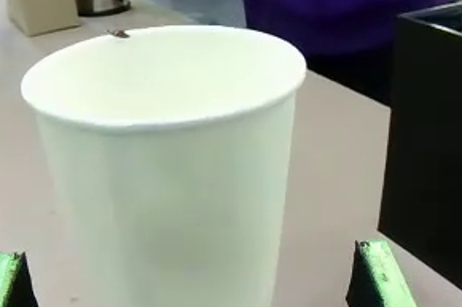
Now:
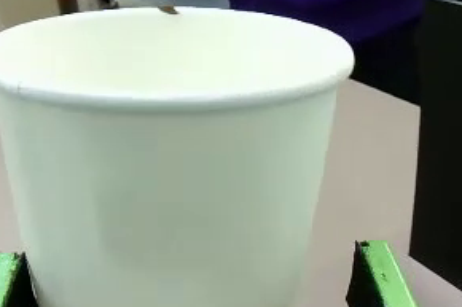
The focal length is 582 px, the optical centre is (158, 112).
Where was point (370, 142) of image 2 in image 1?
[353, 140]
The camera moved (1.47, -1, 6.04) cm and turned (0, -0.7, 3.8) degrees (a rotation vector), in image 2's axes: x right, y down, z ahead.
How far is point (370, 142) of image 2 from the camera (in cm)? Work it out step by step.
Same point in image 1: (353, 140)
Lens distortion: too large to triangulate
Depth ≈ 40.7 cm
